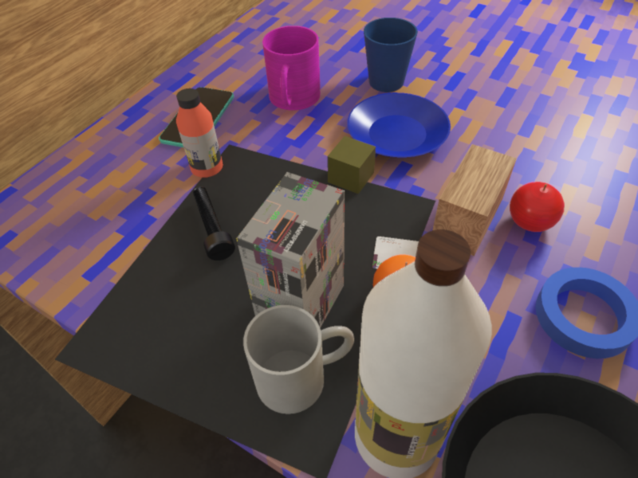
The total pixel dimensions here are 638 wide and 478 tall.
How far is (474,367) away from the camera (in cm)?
33.7

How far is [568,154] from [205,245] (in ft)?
1.858

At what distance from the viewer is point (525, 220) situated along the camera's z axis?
67.1 cm

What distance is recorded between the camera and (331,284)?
595 millimetres

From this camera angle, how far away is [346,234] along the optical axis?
0.706 metres

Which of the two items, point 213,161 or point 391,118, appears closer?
point 213,161

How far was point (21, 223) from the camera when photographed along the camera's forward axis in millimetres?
740

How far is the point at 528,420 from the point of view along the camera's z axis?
21.09 inches

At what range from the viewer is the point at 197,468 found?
4.275 feet

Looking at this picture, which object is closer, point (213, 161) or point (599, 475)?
point (599, 475)

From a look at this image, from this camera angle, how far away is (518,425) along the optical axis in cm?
53.3

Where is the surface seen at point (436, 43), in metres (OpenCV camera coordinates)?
(0.232, -0.385, 1.012)

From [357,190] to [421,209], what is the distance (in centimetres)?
9.6

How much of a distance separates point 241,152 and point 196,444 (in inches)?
34.38

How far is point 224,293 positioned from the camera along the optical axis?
651mm

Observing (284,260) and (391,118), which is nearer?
(284,260)

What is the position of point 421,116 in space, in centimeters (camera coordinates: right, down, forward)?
(17.0, -20.3, 85.4)

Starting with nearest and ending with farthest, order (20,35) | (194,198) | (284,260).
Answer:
1. (284,260)
2. (194,198)
3. (20,35)

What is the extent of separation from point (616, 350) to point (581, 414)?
0.091m

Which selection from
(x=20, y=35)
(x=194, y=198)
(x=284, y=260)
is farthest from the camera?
(x=20, y=35)

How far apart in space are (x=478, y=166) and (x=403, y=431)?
0.390 metres

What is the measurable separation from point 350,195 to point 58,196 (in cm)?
43.8

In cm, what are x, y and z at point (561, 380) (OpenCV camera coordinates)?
(24.7, 14.4, 52.4)
